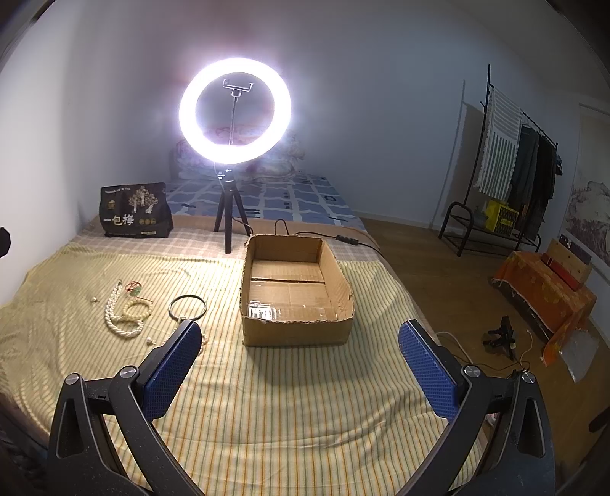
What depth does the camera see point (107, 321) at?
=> 29.5 cm.
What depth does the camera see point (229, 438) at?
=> 20.2 cm.
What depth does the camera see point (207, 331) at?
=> 33.8 cm.
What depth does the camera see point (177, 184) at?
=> 112.0 cm.
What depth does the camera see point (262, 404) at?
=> 25.0 cm.
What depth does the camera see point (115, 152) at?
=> 64.3 cm.
